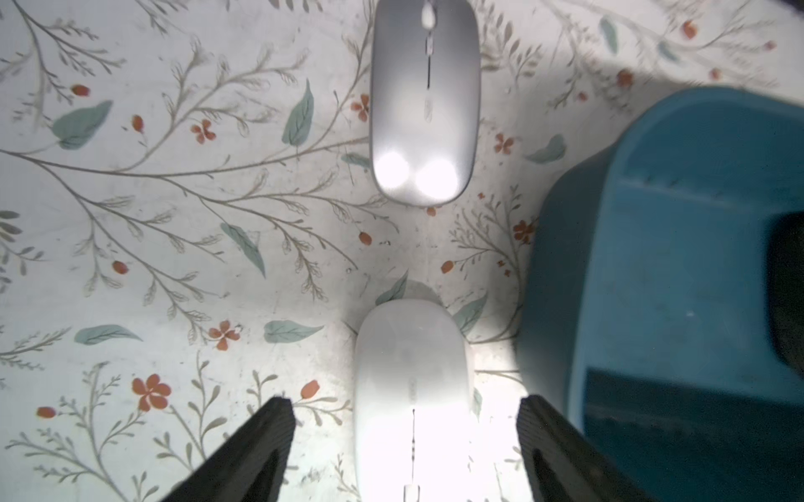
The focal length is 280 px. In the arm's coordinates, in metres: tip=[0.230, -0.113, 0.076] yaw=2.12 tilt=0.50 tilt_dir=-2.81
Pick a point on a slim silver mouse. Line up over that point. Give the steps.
Slim silver mouse: pixel (425, 58)
Spot straight below the gripper: (391, 364)
Gap right in the image ≈ 0.018 m
Gap up in the image ≈ 0.140 m
Image right, in the arm's axes = (cos(yaw), sin(yaw)) = (cos(2.12), sin(2.12)) = (-0.522, 0.853)
Image up, in the arm's axes = (-sin(yaw), cos(yaw)) = (-0.853, -0.522)
Move = gap right × image right + gap up × image up = 0.018 × (-0.522, 0.853) + 0.140 × (-0.853, -0.522) = (-0.129, -0.058) m
Target = tip + move = (0.230, -0.113) + (-0.129, -0.058) = (0.101, -0.171) m
Distance to move = √((-0.129)² + (-0.058)²) = 0.141 m
Already lined up (within 0.02 m)? 0.141 ≥ 0.02, so no
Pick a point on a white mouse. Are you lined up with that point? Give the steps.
White mouse: pixel (411, 352)
Spot straight below the gripper: (391, 364)
Gap right in the image ≈ 0.010 m
Gap up in the image ≈ 0.005 m
Image right, in the arm's axes = (cos(yaw), sin(yaw)) = (cos(2.12), sin(2.12)) = (-0.522, 0.853)
Image up, in the arm's axes = (-sin(yaw), cos(yaw)) = (-0.853, -0.522)
Move = gap right × image right + gap up × image up = 0.010 × (-0.522, 0.853) + 0.005 × (-0.853, -0.522) = (-0.009, 0.006) m
Target = tip + move = (0.230, -0.113) + (-0.009, 0.006) = (0.221, -0.107) m
Distance to move = √((-0.009)² + 0.006²) = 0.011 m
Lined up (within 0.02 m)? 0.011 < 0.02, so yes
